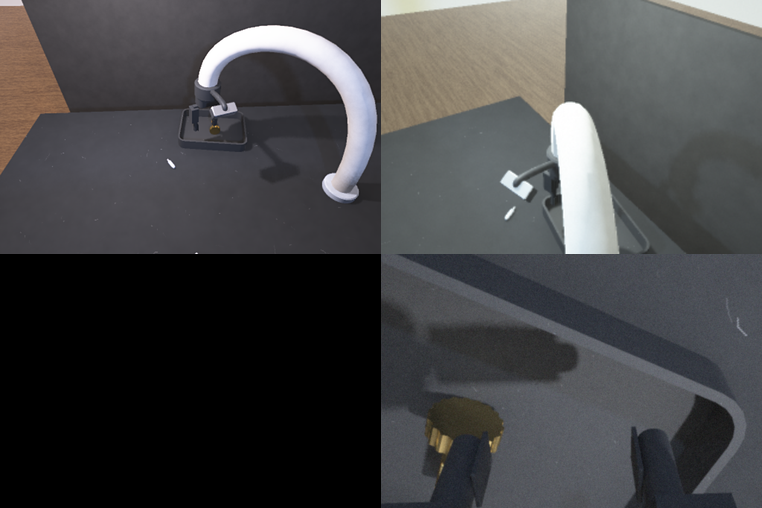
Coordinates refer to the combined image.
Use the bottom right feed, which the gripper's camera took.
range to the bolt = 242 mm
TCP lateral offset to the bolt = left: 52 mm
